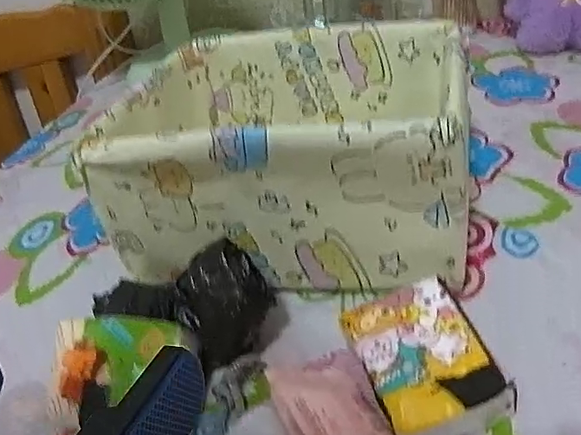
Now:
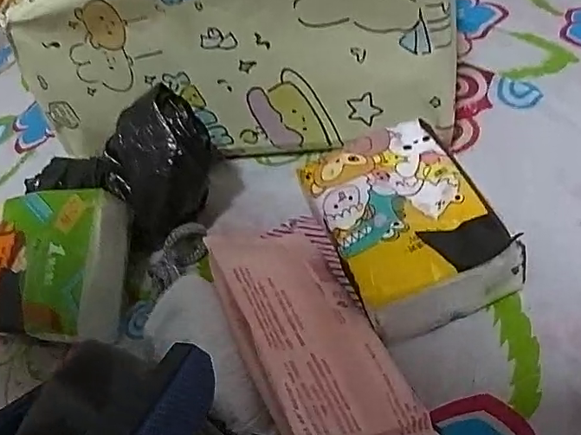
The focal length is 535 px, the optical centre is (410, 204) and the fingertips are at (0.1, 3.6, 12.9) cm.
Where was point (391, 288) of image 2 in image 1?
[416, 420]
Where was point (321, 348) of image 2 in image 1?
out of view
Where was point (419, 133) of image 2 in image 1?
[437, 288]
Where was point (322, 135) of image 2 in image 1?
[356, 282]
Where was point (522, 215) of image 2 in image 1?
[516, 359]
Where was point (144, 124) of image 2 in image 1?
[213, 272]
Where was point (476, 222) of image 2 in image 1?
[480, 370]
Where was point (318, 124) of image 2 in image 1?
[353, 273]
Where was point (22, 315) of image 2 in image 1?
[108, 420]
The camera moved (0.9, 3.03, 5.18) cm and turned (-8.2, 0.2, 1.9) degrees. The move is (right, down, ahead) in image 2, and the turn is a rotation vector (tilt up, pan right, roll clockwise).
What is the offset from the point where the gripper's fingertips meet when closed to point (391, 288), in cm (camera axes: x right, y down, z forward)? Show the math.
Same point in image 1: (416, 420)
Lens distortion: too large to triangulate
Depth by eye ≈ 14.7 cm
Right of the camera = (x − centre x) × depth / focal length = (391 − 410) × 14.7 / 535 = -0.5 cm
Down from the camera = (y − centre y) × depth / focal length = (288 − 204) × 14.7 / 535 = 2.3 cm
Offset = (right, down, depth) − fingertips = (-0.5, 2.3, 14.7) − (0.1, 3.6, 12.9) = (-0.6, -1.3, 1.8) cm
Would closing now pinch that exact spot? no
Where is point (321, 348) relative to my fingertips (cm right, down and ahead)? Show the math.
Same point in image 1: out of view, so can't triangulate
Depth by eye ≈ 13.7 cm
Right of the camera ≈ -2.4 cm
Down from the camera ≈ 3.8 cm
Offset = (right, down, depth) − fingertips = (-2.4, 3.8, 13.7) − (0.1, 3.6, 12.9) = (-2.5, 0.2, 0.8) cm
Would closing now pinch that exact spot? maybe
